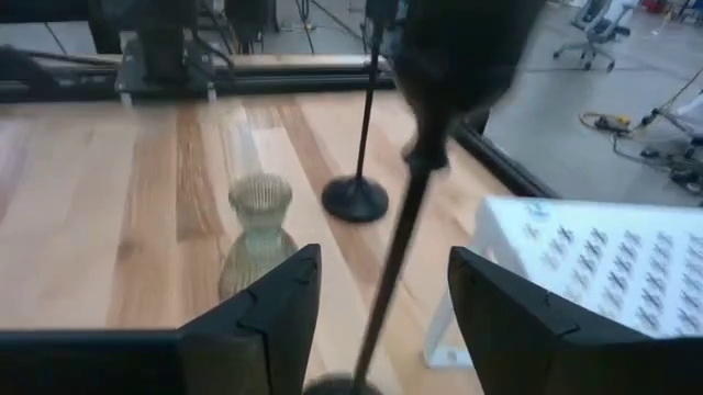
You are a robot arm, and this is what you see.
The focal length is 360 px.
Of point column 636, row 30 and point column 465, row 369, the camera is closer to point column 465, row 369.
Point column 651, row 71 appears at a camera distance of 408.4 centimetres.
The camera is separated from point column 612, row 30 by 396.3 centimetres.
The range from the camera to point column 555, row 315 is 6.3 centimetres.
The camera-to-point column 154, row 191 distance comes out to 34.8 centimetres.
